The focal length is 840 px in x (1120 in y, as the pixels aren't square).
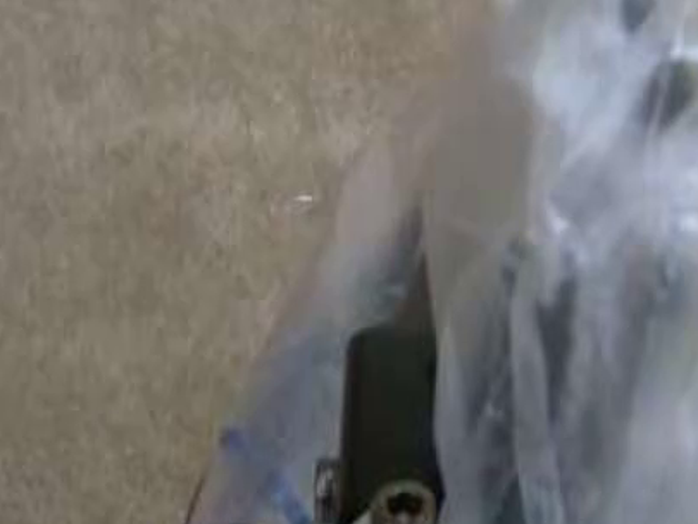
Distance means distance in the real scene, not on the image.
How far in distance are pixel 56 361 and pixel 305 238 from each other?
0.543 feet

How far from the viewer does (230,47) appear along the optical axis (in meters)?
0.58

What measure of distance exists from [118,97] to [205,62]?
65 mm

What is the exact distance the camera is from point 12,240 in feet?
1.52

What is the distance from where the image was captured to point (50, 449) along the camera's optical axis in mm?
427

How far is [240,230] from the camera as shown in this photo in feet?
1.73

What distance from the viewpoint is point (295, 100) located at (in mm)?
586

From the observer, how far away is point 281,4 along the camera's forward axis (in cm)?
61.7

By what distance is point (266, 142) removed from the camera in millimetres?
561

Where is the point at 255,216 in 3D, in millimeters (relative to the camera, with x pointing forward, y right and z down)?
(534, -58, -21)

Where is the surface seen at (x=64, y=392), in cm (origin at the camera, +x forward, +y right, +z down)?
(44.1, -14.6, 5.1)

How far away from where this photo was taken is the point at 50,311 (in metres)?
0.46

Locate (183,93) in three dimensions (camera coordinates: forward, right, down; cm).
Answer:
(55.0, -10.5, -8.0)

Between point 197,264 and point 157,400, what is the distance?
7.1 centimetres

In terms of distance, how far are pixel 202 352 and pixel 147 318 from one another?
34mm

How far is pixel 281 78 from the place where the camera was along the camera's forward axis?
1.936 feet
